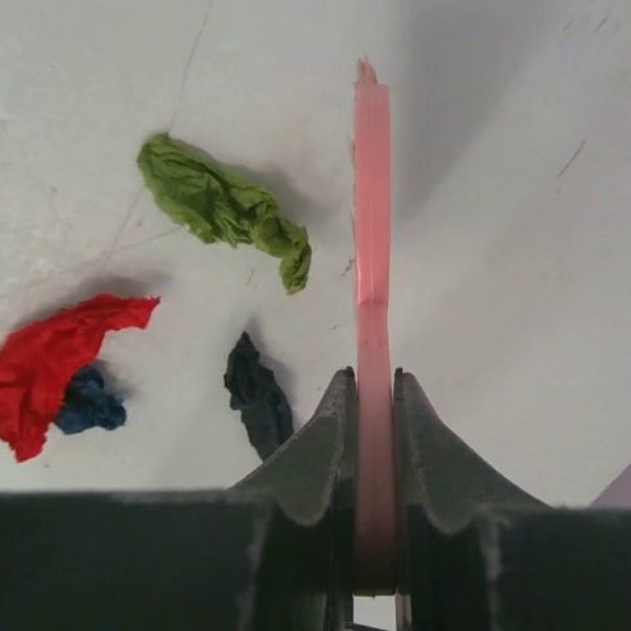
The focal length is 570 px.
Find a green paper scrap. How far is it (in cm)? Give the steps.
Location: (209, 200)
Opposite edges: (139, 157), (309, 261)
Apparent size = √((309 − 139)² + (261 − 157)²) = 199 px
Real size ≈ 9.3 cm
Depth = focal length × real size ÷ apparent size = 570 × 9.3 ÷ 199 = 26.6 cm
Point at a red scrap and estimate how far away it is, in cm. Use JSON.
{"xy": [12, 395], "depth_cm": 28.3}
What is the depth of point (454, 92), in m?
0.290
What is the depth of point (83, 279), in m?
0.283
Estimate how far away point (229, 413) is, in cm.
34.6
